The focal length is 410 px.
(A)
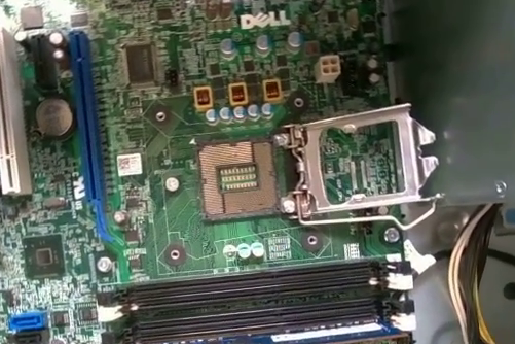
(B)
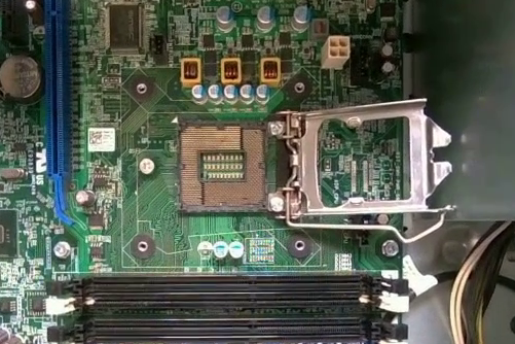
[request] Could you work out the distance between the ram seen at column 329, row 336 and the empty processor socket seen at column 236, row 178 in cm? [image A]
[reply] 9.3
